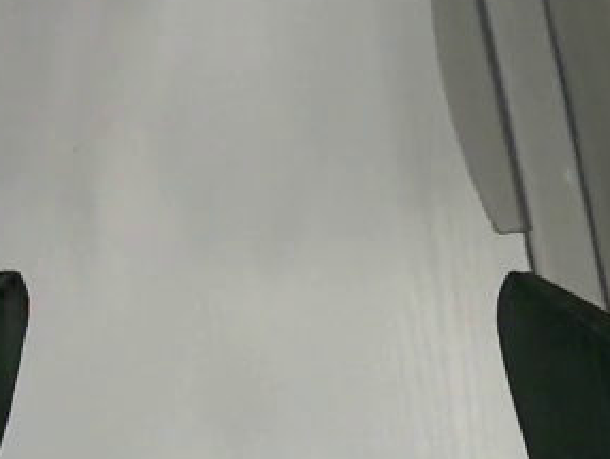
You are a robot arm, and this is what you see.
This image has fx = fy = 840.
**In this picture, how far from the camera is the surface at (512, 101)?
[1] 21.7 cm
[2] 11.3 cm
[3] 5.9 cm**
[1] 21.7 cm

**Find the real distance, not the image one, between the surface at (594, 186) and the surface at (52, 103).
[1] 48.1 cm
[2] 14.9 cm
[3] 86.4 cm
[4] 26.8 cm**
[4] 26.8 cm

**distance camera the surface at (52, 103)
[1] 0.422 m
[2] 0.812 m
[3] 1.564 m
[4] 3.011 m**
[1] 0.422 m

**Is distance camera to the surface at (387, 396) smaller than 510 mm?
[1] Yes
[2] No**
[1] Yes

